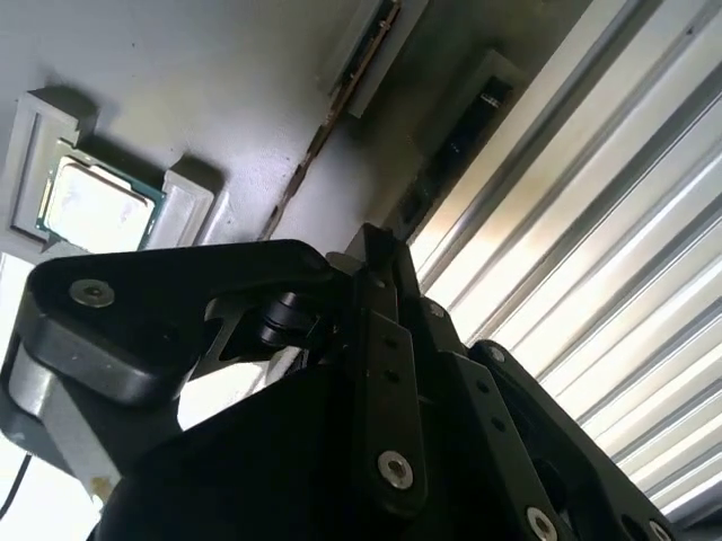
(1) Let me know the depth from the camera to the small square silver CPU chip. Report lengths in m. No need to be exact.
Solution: 0.15 metres
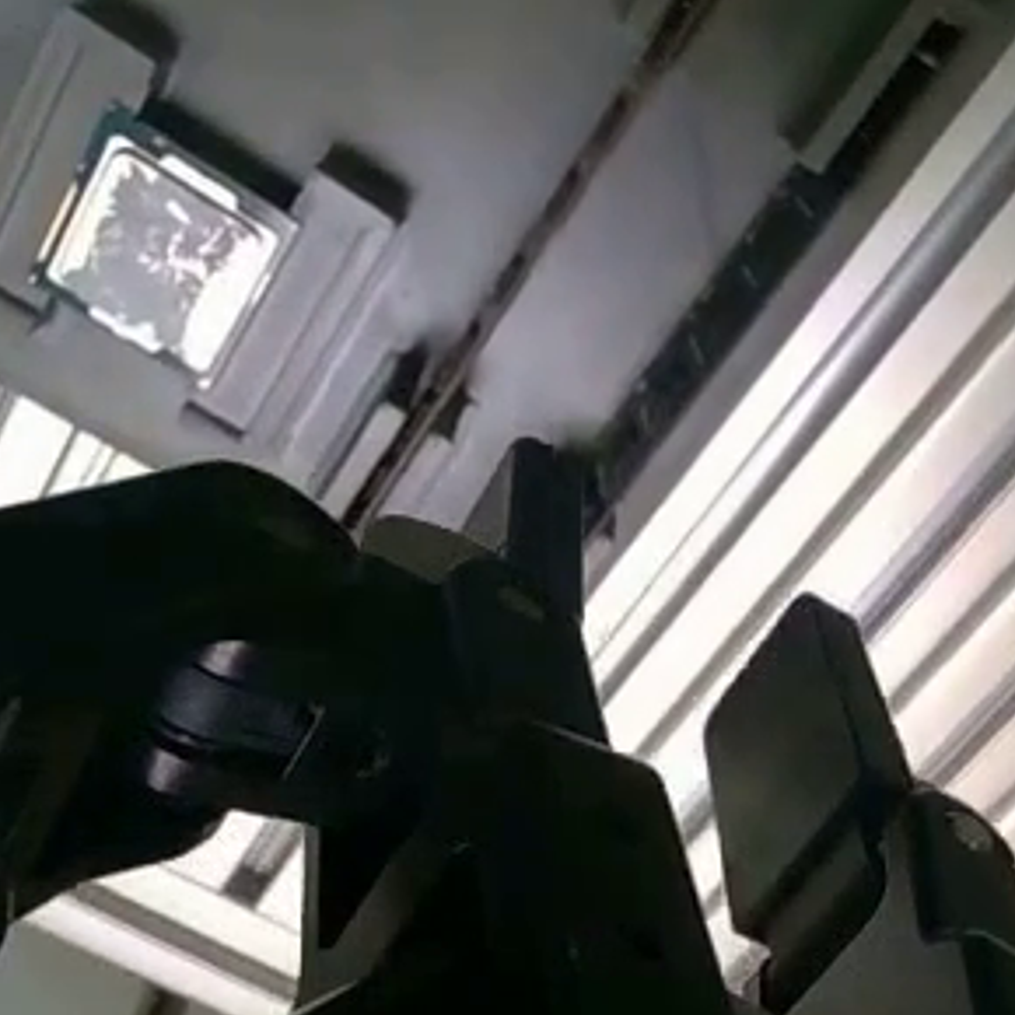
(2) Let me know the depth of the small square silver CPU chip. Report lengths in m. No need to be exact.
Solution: 0.24 metres
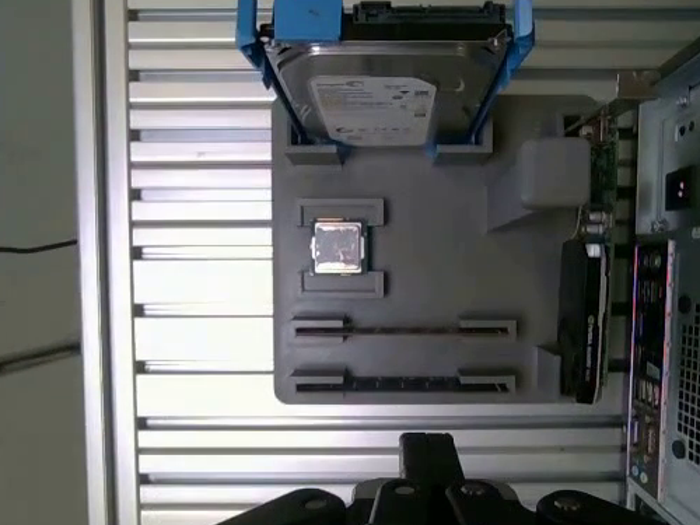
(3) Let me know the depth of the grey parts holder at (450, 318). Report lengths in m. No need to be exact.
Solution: 0.37 metres
